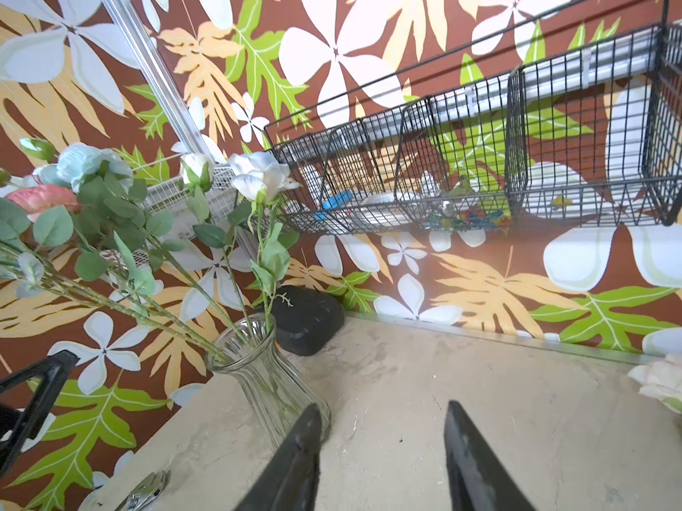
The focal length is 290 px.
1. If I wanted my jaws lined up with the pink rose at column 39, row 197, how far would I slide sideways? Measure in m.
0.358 m to the left, approximately.
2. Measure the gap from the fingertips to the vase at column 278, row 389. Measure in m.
The gap is 0.368 m.
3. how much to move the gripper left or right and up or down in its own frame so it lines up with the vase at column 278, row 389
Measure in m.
It's 0.148 m to the left and 0.254 m down.
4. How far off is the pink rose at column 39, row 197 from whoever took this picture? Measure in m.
About 0.299 m from the camera.
